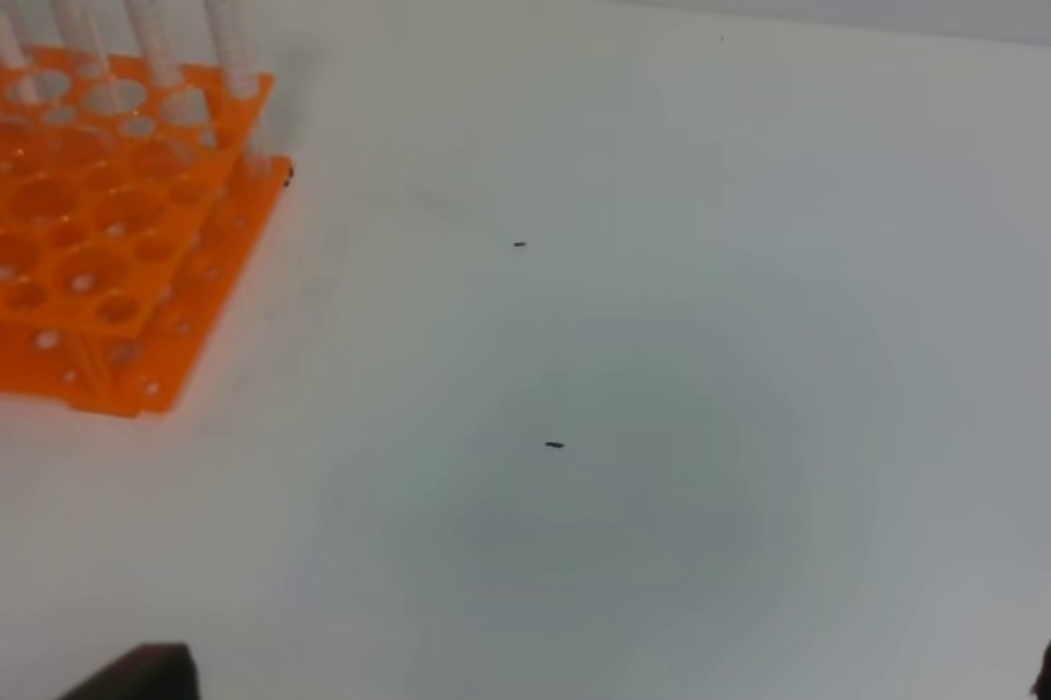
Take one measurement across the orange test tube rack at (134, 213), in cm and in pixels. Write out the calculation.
True size ~ 15.2 cm
Edges: (145, 66), (145, 410)
Size in pixels = 410 - 66 = 344 px
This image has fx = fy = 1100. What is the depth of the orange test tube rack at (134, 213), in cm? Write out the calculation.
Depth = focal length * true size / size in pixels = 1100 * 15.2 / 344 = 48.6 cm
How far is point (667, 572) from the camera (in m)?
0.422
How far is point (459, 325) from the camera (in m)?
0.500
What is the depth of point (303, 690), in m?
0.388
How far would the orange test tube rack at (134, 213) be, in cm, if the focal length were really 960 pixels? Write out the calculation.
Depth = focal length * true size / size in pixels = 960 * 15.2 / 344 = 42.4 cm
